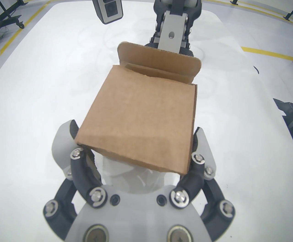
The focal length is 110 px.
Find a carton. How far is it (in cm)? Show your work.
Position in the image: (141, 119)
Edges: (96, 95), (194, 118)
Size in the image = √((194 − 96)² + (118 − 95)²) = 101 px
Real size ≈ 8.1 cm
Distance from the camera = focal length × real size / size in the image = 110 × 8.1 / 101 = 8.8 cm
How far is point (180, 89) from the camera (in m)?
0.096
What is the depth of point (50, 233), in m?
0.106
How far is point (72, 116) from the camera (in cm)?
16.7
